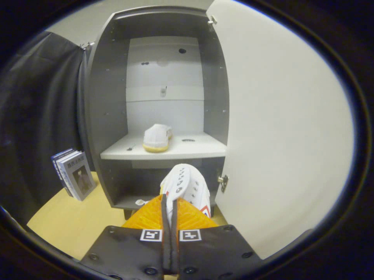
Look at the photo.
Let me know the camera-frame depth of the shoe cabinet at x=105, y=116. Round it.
Its depth is about 30 centimetres.
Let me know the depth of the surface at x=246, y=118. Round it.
Its depth is about 24 centimetres.
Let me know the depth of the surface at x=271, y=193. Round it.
Its depth is about 16 centimetres.
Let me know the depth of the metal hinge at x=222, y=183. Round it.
Its depth is about 32 centimetres.
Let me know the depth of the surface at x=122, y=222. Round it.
Its depth is about 33 centimetres.
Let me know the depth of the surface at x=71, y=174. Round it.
Its depth is about 34 centimetres.
